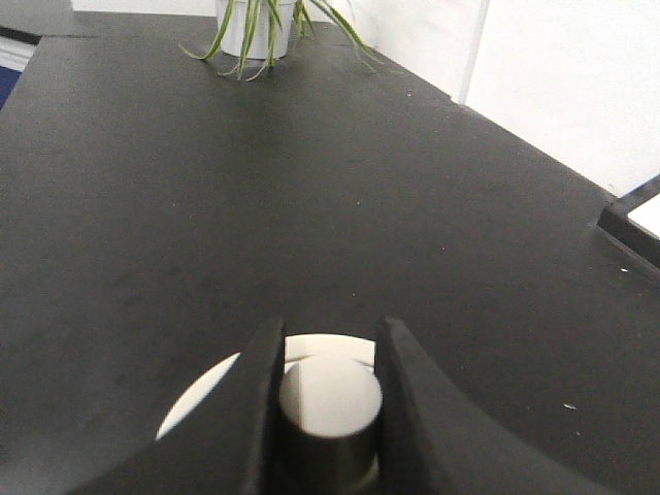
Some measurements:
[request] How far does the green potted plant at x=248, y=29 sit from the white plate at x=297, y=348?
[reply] Approx. 85.0 cm.
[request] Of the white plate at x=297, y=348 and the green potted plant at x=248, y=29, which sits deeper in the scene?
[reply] The green potted plant.
